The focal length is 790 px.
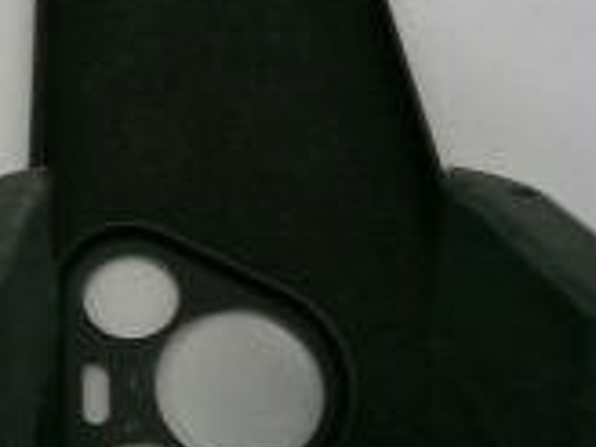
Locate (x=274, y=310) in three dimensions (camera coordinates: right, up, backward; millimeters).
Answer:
(-5, -16, -146)

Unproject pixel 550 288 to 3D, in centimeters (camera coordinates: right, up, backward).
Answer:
(2.3, -0.6, -7.8)

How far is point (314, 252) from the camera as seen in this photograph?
0.503 ft

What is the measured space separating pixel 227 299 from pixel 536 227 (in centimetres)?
7.1

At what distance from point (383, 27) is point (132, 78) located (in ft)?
0.19

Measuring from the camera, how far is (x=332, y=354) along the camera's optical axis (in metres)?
0.14

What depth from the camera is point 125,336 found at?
5.50 inches

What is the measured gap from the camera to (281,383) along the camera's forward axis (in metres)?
0.14

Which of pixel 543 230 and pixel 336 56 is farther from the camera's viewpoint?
pixel 336 56

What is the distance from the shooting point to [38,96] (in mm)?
161

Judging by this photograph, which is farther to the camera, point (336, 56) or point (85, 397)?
point (336, 56)

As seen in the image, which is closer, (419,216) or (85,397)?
(85,397)

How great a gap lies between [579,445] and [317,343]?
0.235 feet

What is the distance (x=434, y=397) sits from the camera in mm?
142

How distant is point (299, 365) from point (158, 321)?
26 mm

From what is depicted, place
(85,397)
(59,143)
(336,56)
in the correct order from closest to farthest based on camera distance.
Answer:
(85,397), (59,143), (336,56)

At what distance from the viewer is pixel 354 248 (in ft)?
0.51

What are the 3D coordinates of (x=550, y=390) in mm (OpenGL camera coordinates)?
(23, -16, -80)

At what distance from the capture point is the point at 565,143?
17.6 centimetres

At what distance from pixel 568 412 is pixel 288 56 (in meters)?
0.12

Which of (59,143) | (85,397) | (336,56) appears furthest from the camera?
(336,56)

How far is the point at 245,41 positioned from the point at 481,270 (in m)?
0.10

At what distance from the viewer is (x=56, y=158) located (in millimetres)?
155
